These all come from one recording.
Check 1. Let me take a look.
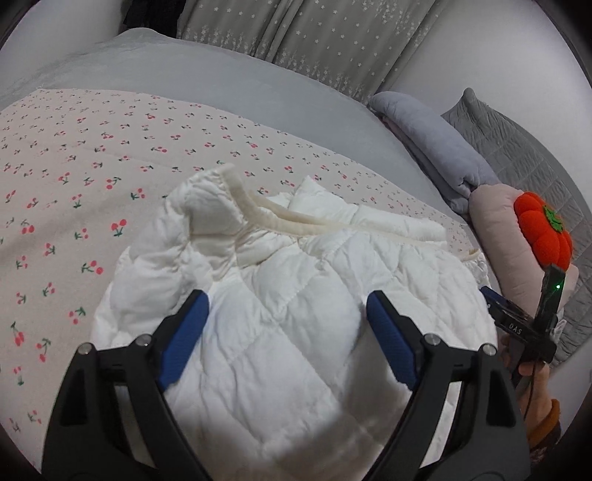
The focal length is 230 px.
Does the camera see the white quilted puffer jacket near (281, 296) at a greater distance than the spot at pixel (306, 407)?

yes

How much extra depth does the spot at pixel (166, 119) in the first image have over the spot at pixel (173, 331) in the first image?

approx. 198 mm

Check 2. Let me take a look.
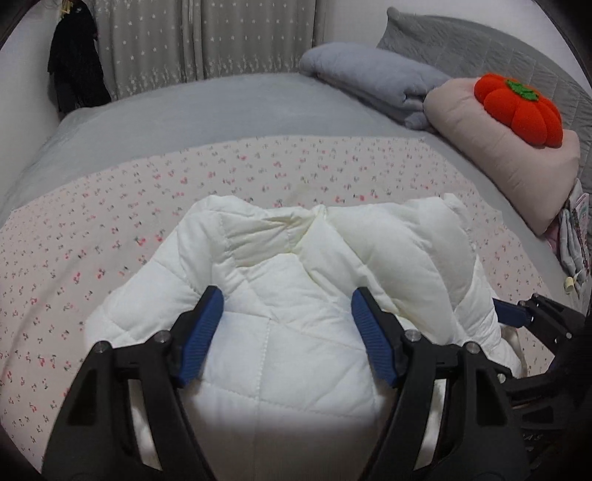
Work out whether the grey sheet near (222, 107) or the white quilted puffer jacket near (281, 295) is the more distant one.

the grey sheet

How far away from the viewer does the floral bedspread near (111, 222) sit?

approx. 252 mm

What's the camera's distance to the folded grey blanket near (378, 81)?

approx. 616 mm

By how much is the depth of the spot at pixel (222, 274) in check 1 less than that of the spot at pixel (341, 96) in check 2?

622 mm

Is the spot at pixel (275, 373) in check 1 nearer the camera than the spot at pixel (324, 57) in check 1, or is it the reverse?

the spot at pixel (275, 373) in check 1

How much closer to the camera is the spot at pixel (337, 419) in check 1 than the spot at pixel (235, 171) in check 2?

240 mm

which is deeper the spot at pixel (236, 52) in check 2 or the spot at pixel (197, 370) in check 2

the spot at pixel (236, 52) in check 2

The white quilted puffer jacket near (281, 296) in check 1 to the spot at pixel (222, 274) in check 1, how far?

approx. 39 mm

